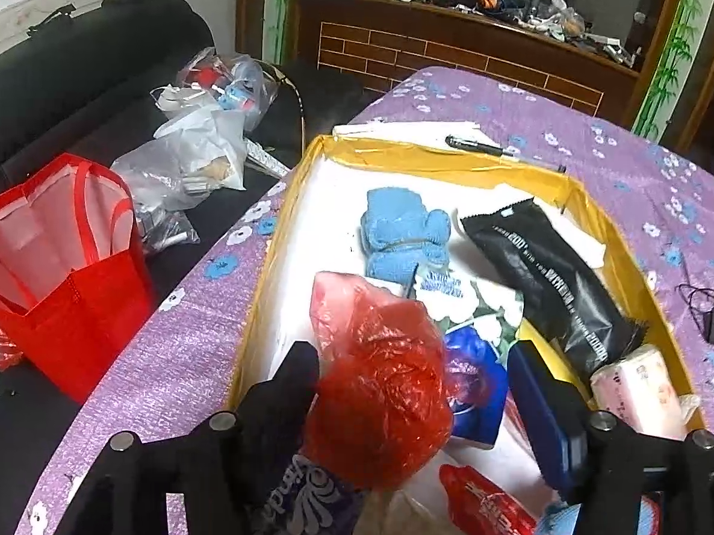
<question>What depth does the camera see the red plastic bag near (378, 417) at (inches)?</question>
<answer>Close to 3.6 inches.</answer>
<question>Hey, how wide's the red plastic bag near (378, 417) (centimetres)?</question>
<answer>Approximately 3.5 centimetres.</answer>
